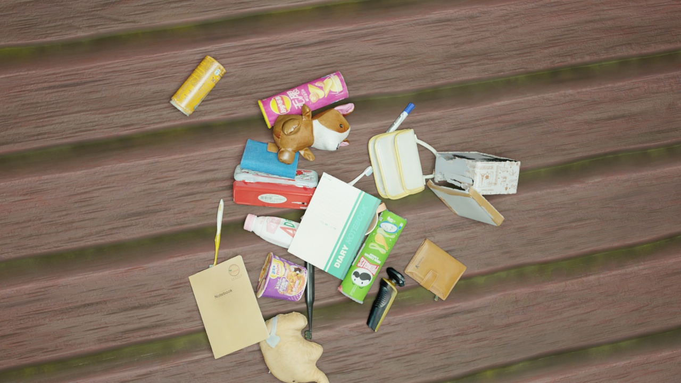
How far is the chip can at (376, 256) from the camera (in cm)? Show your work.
Edge pixels: (395, 213), (349, 298)
Real size parallel to the image plane ≈ 23.9 cm
Size in the image = √((395 − 349)² + (298 − 213)²) = 97 px
Focal length ≈ 490 px
Distance from the camera = focal length × real size / size in the image = 490 × 23.9 / 97 = 120.7 cm
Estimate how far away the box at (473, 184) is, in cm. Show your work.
Edge pixels: (434, 169), (516, 192)
Real size parallel to the image plane ≈ 20.4 cm
Size in the image = √((516 − 434)² + (192 − 169)²) = 85 px
Distance from the camera = focal length × real size / size in the image = 490 × 20.4 / 85 = 117.6 cm
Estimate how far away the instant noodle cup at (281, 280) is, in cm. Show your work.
Edge pixels: (260, 274), (305, 284)
Real size parallel to the image plane ≈ 11.3 cm
Size in the image = √((305 − 260)² + (284 − 274)²) = 46 px
Distance from the camera = focal length × real size / size in the image = 490 × 11.3 / 46 = 120.4 cm
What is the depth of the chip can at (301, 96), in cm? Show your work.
Edge pixels: (263, 114), (345, 82)
Real size parallel to the image plane ≈ 21.5 cm
Size in the image = √((345 − 263)² + (114 − 82)²) = 88 px
Distance from the camera = focal length × real size / size in the image = 490 × 21.5 / 88 = 119.7 cm
